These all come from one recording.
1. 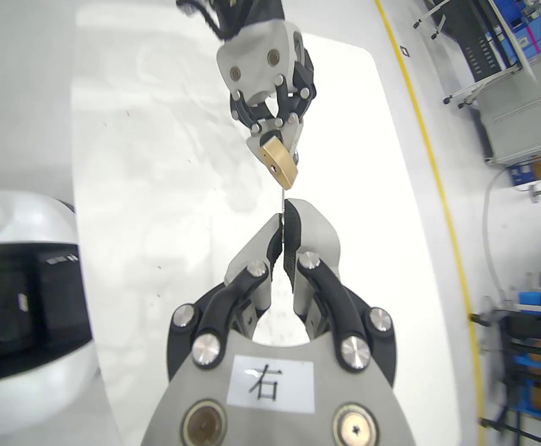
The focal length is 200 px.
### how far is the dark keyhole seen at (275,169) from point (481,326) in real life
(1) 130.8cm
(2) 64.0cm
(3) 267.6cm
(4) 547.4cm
3

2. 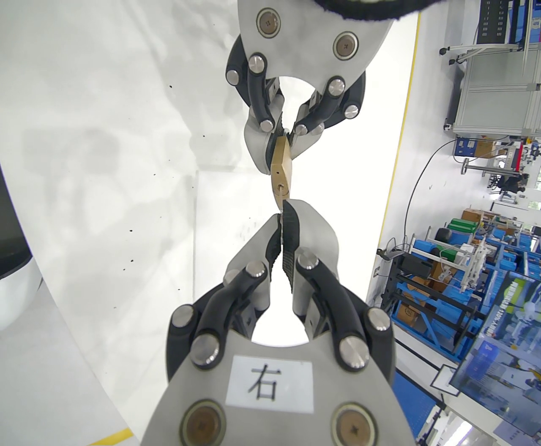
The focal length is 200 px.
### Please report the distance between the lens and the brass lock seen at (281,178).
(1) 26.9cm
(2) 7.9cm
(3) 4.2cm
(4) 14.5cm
4

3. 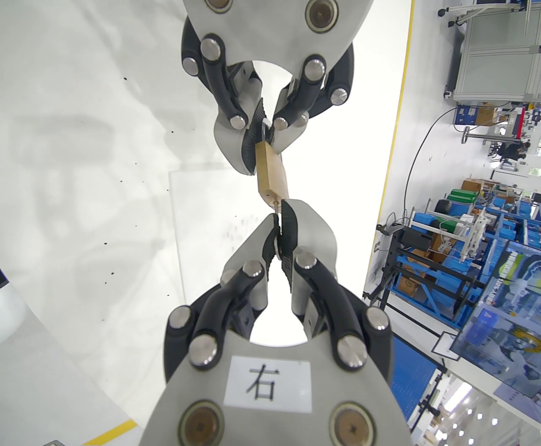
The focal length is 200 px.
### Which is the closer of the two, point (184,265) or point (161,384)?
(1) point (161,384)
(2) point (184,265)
2

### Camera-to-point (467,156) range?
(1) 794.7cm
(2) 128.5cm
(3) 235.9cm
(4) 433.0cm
4

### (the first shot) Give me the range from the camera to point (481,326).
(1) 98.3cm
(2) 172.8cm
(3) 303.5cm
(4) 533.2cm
2

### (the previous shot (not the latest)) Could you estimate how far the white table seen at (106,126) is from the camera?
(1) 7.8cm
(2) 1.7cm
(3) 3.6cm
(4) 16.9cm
4

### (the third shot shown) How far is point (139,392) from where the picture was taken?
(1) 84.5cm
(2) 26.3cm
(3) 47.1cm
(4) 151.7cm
2

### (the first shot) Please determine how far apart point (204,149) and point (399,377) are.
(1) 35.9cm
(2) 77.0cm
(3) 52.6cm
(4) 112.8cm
3

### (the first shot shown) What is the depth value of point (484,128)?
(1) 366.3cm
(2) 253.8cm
2

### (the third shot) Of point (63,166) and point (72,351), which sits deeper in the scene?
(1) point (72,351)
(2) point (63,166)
1

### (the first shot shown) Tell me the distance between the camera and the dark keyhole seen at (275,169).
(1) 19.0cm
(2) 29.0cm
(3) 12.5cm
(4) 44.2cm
1

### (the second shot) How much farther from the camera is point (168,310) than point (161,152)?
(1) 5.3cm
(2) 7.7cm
1

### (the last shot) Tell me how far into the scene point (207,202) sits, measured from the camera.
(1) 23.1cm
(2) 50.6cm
1

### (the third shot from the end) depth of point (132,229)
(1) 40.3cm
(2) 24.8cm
2

